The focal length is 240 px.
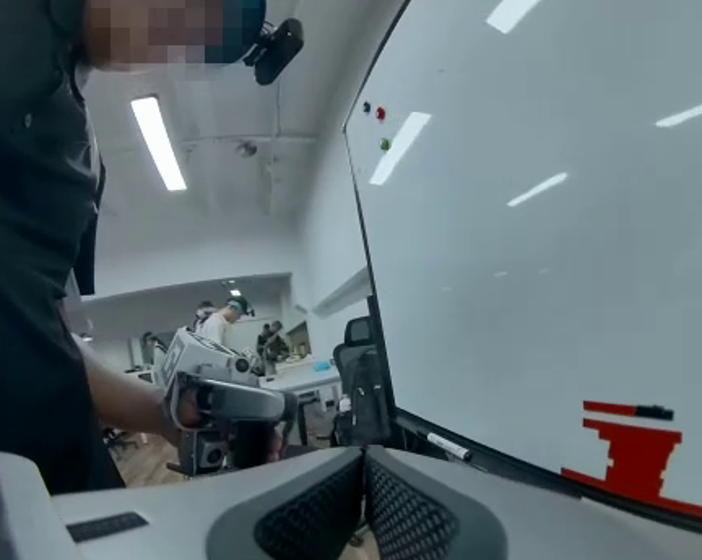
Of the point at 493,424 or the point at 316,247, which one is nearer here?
the point at 493,424

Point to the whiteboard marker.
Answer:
(642, 411)

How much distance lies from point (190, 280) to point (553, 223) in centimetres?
378.3

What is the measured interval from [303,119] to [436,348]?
2529 mm

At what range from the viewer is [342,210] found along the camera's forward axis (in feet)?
6.775

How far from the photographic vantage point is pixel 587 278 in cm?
18.9

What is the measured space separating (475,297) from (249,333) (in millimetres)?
4425

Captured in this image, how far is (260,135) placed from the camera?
2334 mm

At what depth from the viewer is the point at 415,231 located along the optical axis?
1.603 feet

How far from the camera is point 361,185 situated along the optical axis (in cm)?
70.9

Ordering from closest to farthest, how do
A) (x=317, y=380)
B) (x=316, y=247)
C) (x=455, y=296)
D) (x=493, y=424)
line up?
1. (x=493, y=424)
2. (x=455, y=296)
3. (x=317, y=380)
4. (x=316, y=247)

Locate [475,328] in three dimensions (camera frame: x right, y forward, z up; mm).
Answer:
(193, 347, -71)

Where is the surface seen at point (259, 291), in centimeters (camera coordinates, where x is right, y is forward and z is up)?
(-167.2, 440.2, -17.4)

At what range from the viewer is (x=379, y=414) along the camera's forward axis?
3.301 ft

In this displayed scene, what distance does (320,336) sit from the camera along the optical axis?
11.169ft

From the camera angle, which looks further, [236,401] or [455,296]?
[455,296]

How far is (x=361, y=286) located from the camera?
6.752 ft

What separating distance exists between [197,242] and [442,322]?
372.7 cm
